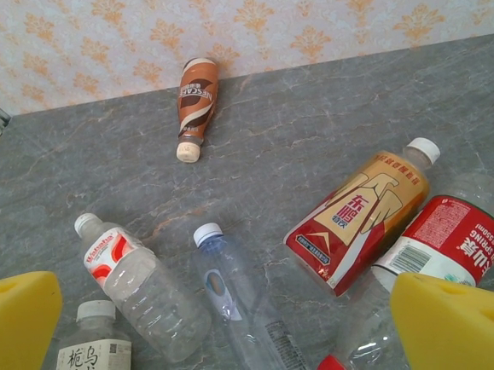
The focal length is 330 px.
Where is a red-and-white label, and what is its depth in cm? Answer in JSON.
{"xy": [113, 245], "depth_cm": 37.5}
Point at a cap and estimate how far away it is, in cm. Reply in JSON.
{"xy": [210, 229], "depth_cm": 37.2}
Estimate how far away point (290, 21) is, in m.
0.476
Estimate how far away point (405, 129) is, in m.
0.406
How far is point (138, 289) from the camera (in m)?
0.339
